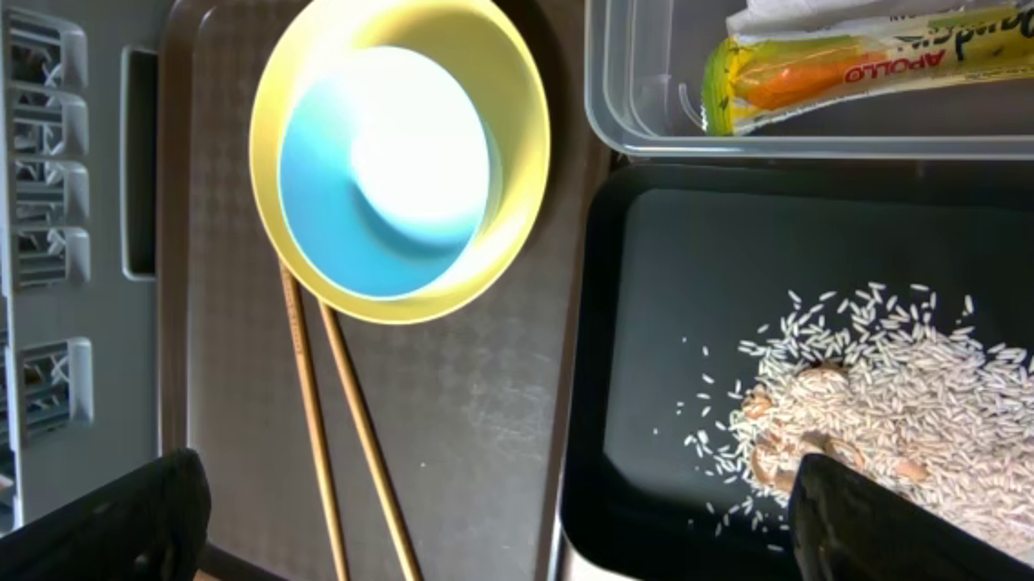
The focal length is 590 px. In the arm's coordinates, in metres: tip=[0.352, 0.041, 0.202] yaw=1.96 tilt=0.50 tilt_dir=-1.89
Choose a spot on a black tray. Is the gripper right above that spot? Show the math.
Black tray: pixel (712, 237)
Where the gripper would land: (657, 315)
Gap right in the picture ≈ 0.024 m
Gap up in the picture ≈ 0.038 m
Picture right, in the arm's axes = (cos(yaw), sin(yaw)) = (cos(1.96), sin(1.96)) = (-0.379, 0.925)
Picture up, in the arm's axes = (-sin(yaw), cos(yaw)) = (-0.925, -0.379)
Move = gap right × picture right + gap up × picture up = 0.024 × (-0.379, 0.925) + 0.038 × (-0.925, -0.379) = (-0.044, 0.008) m
Target = tip + move = (0.352, 0.041) + (-0.044, 0.008) = (0.308, 0.049) m
Length of the move = √((-0.044)² + 0.008²) = 0.045 m
Lined up (within 0.02 m)? 0.045 ≥ 0.02, so no
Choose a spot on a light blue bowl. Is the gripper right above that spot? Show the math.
Light blue bowl: pixel (385, 173)
Where the gripper would land: (657, 315)
Gap right in the picture ≈ -0.152 m
Gap up in the picture ≈ 0.071 m
Picture right, in the arm's axes = (cos(yaw), sin(yaw)) = (cos(1.96), sin(1.96)) = (-0.379, 0.925)
Picture up, in the arm's axes = (-sin(yaw), cos(yaw)) = (-0.925, -0.379)
Move = gap right × picture right + gap up × picture up = -0.152 × (-0.379, 0.925) + 0.071 × (-0.925, -0.379) = (-0.008, -0.168) m
Target = tip + move = (0.352, 0.041) + (-0.008, -0.168) = (0.344, -0.127) m
Length of the move = √((-0.008)² + (-0.168)²) = 0.168 m
Lined up (within 0.02 m)? 0.168 ≥ 0.02, so no
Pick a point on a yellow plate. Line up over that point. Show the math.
Yellow plate: pixel (410, 8)
Where the gripper would land: (657, 315)
Gap right in the picture ≈ -0.130 m
Gap up in the picture ≈ 0.156 m
Picture right, in the arm's axes = (cos(yaw), sin(yaw)) = (cos(1.96), sin(1.96)) = (-0.379, 0.925)
Picture up, in the arm's axes = (-sin(yaw), cos(yaw)) = (-0.925, -0.379)
Move = gap right × picture right + gap up × picture up = -0.130 × (-0.379, 0.925) + 0.156 × (-0.925, -0.379) = (-0.095, -0.179) m
Target = tip + move = (0.352, 0.041) + (-0.095, -0.179) = (0.257, -0.138) m
Length of the move = √((-0.095)² + (-0.179)²) = 0.203 m
Lined up to begin with (within 0.02 m)? 0.203 ≥ 0.02, so no
